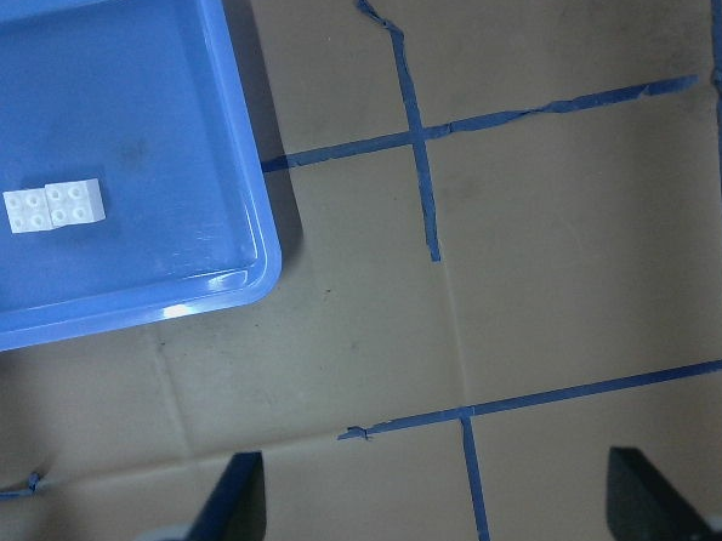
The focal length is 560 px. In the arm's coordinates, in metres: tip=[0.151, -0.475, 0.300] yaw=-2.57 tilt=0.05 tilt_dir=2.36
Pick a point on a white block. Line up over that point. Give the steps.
White block: pixel (26, 206)
Going straight down, the gripper lands at: (402, 270)
Error right in the picture ≈ -0.285 m
Error up in the picture ≈ 0.062 m
Picture right, in the arm's axes = (cos(yaw), sin(yaw)) = (cos(-2.57), sin(-2.57)) = (-0.841, -0.541)
Picture up, in the arm's axes = (-sin(yaw), cos(yaw)) = (0.541, -0.841)
Move = error right * picture right + error up * picture up = -0.285 * (-0.841, -0.541) + 0.062 * (0.541, -0.841) = (0.273, 0.102) m
Target = tip + move = (0.151, -0.475) + (0.273, 0.102) = (0.424, -0.373) m
Distance to move = sqrt(0.273^2 + 0.102^2) = 0.291 m
Lined up already (within 0.02 m)? 0.291 >= 0.02, so no
